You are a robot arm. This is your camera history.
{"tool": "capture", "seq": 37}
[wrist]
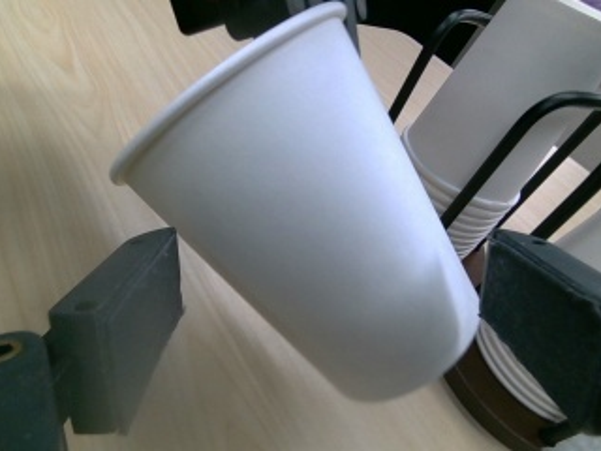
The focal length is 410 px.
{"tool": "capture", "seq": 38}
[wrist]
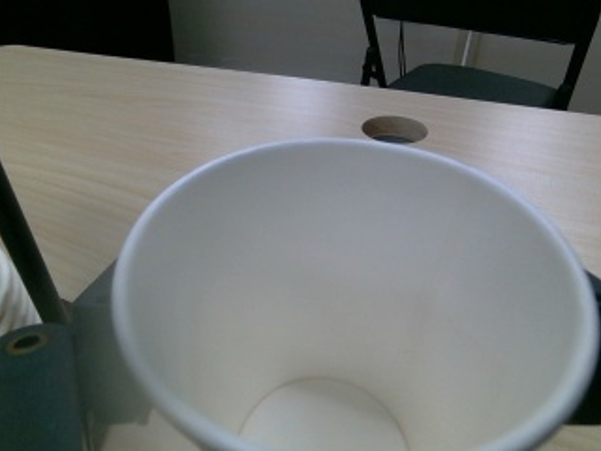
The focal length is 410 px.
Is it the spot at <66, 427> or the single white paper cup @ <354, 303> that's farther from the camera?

the single white paper cup @ <354, 303>

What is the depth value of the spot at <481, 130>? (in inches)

12.2 inches

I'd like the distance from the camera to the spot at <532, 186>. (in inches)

9.7 inches

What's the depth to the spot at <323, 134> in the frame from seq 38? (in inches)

12.0 inches

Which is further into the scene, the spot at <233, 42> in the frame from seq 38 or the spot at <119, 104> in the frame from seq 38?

the spot at <233, 42> in the frame from seq 38

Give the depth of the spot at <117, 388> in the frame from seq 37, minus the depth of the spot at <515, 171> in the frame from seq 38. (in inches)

-7.7 inches

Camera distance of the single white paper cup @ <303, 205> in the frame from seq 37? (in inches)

3.5 inches

